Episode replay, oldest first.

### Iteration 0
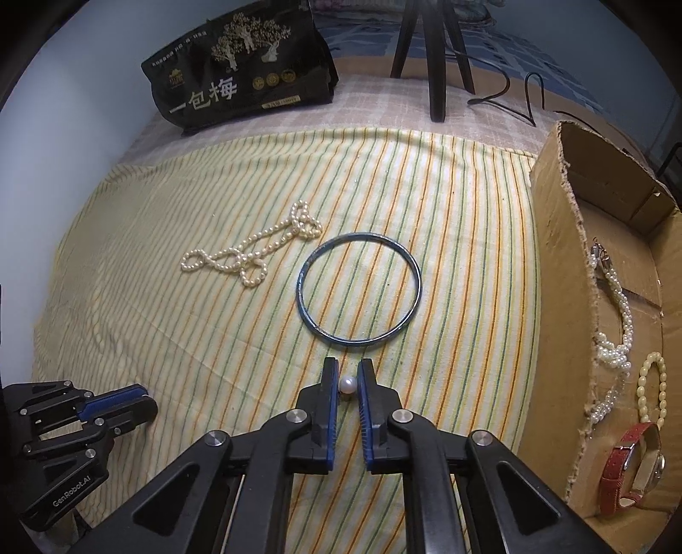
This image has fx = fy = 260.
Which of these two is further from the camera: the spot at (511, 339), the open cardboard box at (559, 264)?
spot at (511, 339)
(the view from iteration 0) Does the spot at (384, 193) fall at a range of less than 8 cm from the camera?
no

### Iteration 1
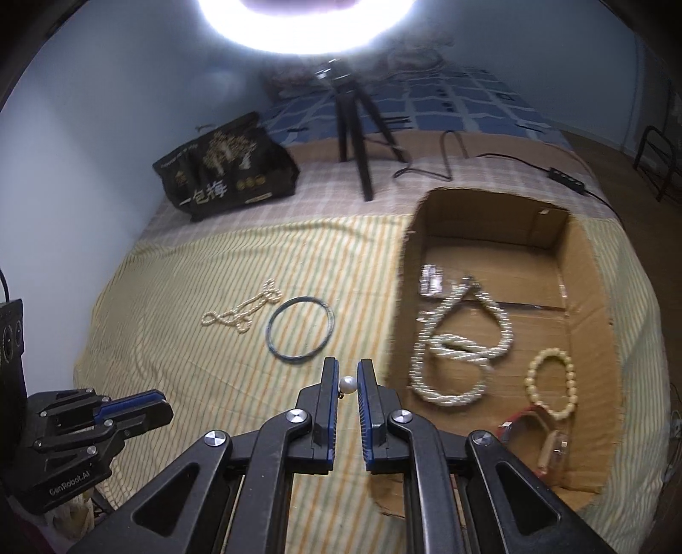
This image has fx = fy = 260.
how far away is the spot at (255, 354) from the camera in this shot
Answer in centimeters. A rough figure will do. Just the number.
25
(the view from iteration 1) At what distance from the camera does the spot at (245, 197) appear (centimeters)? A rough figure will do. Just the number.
39
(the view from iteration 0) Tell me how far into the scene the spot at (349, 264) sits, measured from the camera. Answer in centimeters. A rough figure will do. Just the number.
15
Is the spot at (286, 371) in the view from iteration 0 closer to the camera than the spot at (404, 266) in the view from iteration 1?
yes
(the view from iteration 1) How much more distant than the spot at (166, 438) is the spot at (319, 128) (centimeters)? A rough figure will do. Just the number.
33
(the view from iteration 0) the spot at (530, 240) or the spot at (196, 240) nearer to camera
spot at (530, 240)
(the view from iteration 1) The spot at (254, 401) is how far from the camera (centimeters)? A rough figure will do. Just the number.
23
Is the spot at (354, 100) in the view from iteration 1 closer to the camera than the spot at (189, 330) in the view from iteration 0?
no
